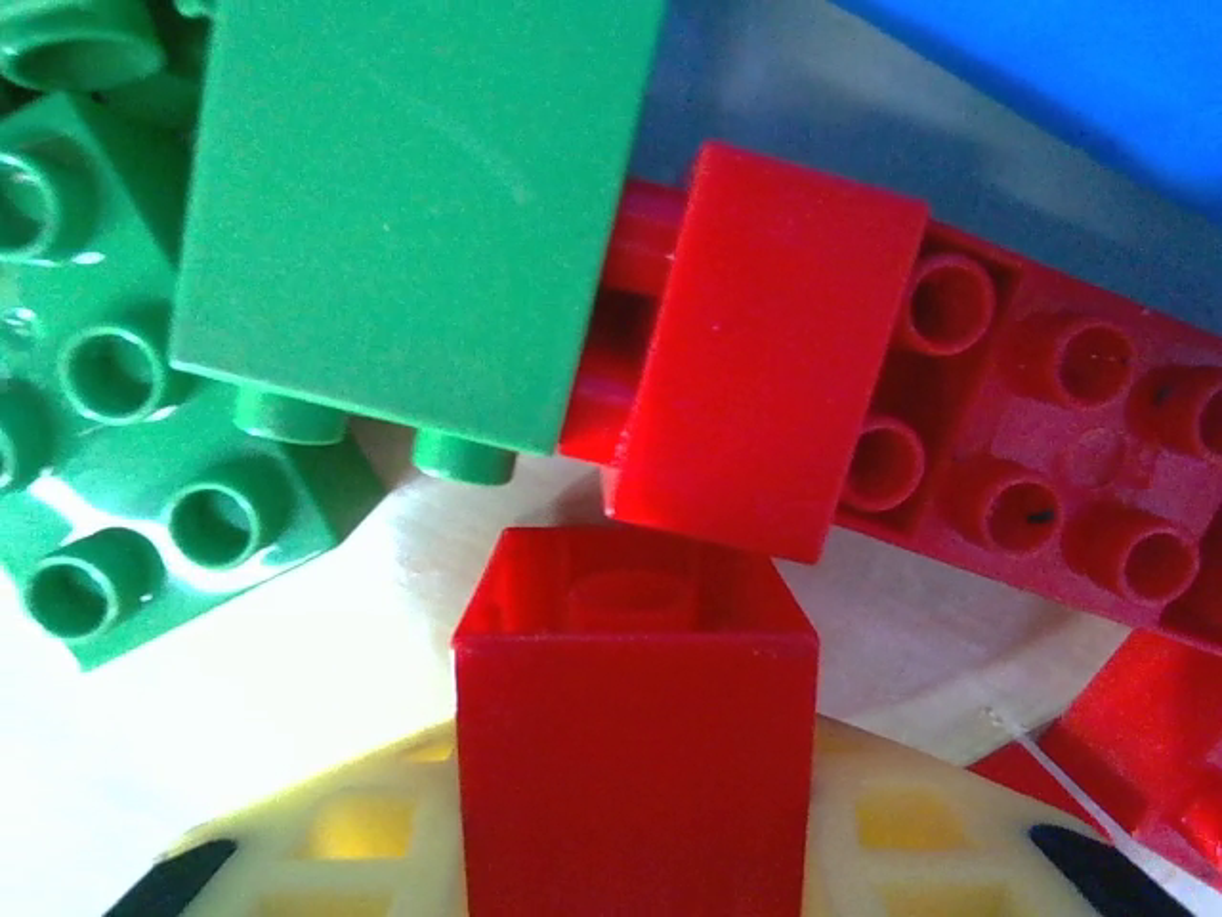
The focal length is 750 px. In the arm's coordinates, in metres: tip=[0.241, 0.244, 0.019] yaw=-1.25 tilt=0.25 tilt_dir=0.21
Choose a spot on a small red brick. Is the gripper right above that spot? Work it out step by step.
Small red brick: pixel (631, 726)
Spot straight below the gripper: (630, 751)
Error right in the picture: about 0.000 m
Error up in the picture: about 0.020 m
Picture right, in the arm's axes = (cos(yaw), sin(yaw)) = (cos(-1.25), sin(-1.25)) = (0.315, -0.949)
Picture up, in the arm's axes = (-sin(yaw), cos(yaw)) = (0.949, 0.315)
Move = error right * picture right + error up * picture up = 0.000 * (0.315, -0.949) + 0.020 * (0.949, 0.315) = (0.019, 0.006) m
Goal = tip + move = (0.241, 0.244) + (0.019, 0.006) = (0.260, 0.250) m
Length of the move = sqrt(0.019^2 + 0.006^2) = 0.01992 m
Lined up (within 0.02 m)? 0.01992 < 0.02, so yes
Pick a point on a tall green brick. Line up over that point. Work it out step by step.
Tall green brick: pixel (411, 211)
Spot straight below the gripper: (630, 751)
Error right in the picture: about -0.016 m
Error up in the picture: about 0.062 m
Picture right, in the arm's axes = (cos(yaw), sin(yaw)) = (cos(-1.25), sin(-1.25)) = (0.315, -0.949)
Picture up, in the arm's axes = (-sin(yaw), cos(yaw)) = (0.949, 0.315)
Move = error right * picture right + error up * picture up = -0.016 * (0.315, -0.949) + 0.062 * (0.949, 0.315) = (0.054, 0.035) m
Goal = tip + move = (0.241, 0.244) + (0.054, 0.035) = (0.295, 0.279) m
Length of the move = sqrt(0.054^2 + 0.035^2) = 0.064 m
Lined up before the move (within 0.02 m)? 0.064 >= 0.02, so no
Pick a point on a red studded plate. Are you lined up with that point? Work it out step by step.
Red studded plate: pixel (1041, 478)
Spot straight below the gripper: (630, 751)
Error right in the picture: about 0.042 m
Error up in the picture: about 0.037 m
Picture right, in the arm's axes = (cos(yaw), sin(yaw)) = (cos(-1.25), sin(-1.25)) = (0.315, -0.949)
Picture up, in the arm's axes = (-sin(yaw), cos(yaw)) = (0.949, 0.315)
Move = error right * picture right + error up * picture up = 0.042 * (0.315, -0.949) + 0.037 * (0.949, 0.315) = (0.048, -0.028) m
Goal = tip + move = (0.241, 0.244) + (0.048, -0.028) = (0.289, 0.216) m
Length of the move = sqrt(0.048^2 + (-0.028)^2) = 0.056 m
Lined up (within 0.02 m)? 0.056 >= 0.02, so no
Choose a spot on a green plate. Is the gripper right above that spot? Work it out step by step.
Green plate: pixel (115, 497)
Spot straight below the gripper: (630, 751)
Error right in the picture: about -0.050 m
Error up in the picture: about 0.038 m
Picture right, in the arm's axes = (cos(yaw), sin(yaw)) = (cos(-1.25), sin(-1.25)) = (0.315, -0.949)
Picture up, in the arm's axes = (-sin(yaw), cos(yaw)) = (0.949, 0.315)
Move = error right * picture right + error up * picture up = -0.050 * (0.315, -0.949) + 0.038 * (0.949, 0.315) = (0.020, 0.059) m
Goal = tip + move = (0.241, 0.244) + (0.020, 0.059) = (0.261, 0.303) m
Length of the move = sqrt(0.020^2 + 0.059^2) = 0.062 m
Lined up (within 0.02 m)? 0.062 >= 0.02, so no
